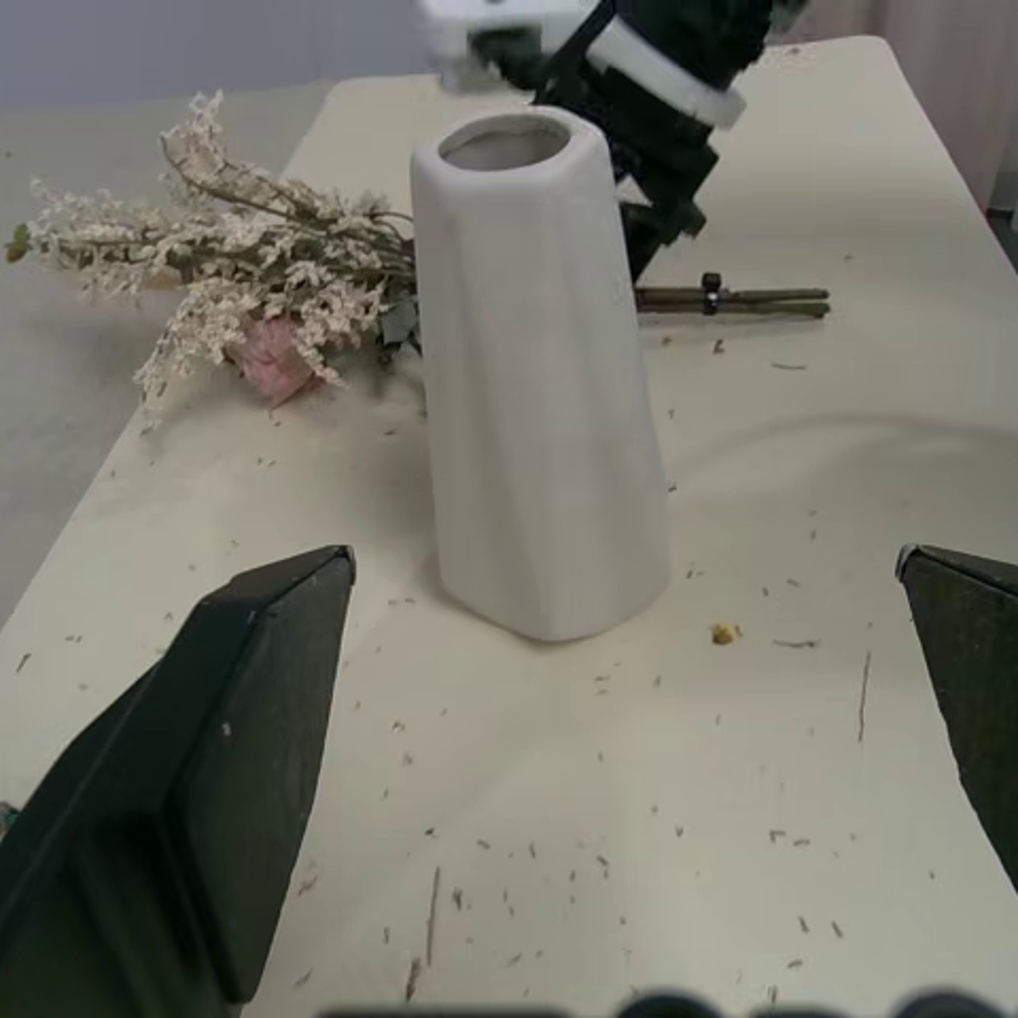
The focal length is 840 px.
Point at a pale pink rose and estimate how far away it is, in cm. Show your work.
Location: (270, 359)
Endpoints: (253, 327), (298, 391)
Apparent span = sqrt((298 - 253)**2 + (391 - 327)**2) = 78 px
Real span ~ 3.1 cm
Distance from the camera = focal length * real span / apparent span = 840 * 3.1 / 78 = 33.4 cm
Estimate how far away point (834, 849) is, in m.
0.210
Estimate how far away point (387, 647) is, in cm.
26.7
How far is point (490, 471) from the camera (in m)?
0.214
